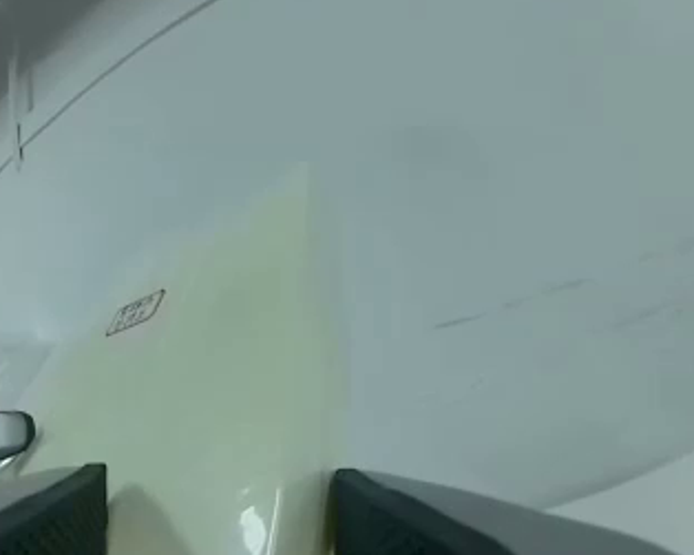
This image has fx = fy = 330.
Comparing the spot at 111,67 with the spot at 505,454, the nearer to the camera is the spot at 505,454.
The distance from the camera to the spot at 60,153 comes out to 86cm.
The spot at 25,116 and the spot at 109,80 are 54cm apart.
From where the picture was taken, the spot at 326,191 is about 76cm away.
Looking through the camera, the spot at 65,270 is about 83cm away.
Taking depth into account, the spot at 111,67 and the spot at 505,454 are 158cm apart.
